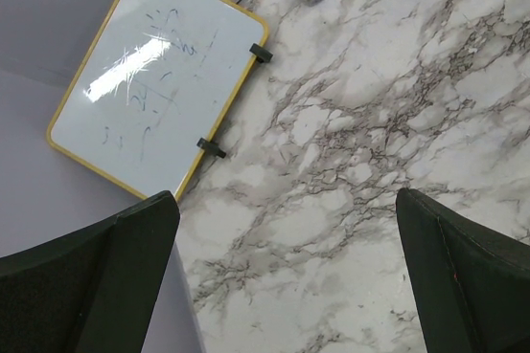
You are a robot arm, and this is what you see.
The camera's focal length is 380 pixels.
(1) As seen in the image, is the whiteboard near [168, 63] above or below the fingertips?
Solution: above
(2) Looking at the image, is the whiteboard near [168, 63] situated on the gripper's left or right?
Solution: left
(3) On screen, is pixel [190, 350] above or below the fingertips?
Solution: below
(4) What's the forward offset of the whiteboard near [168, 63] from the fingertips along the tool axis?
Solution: 34 centimeters
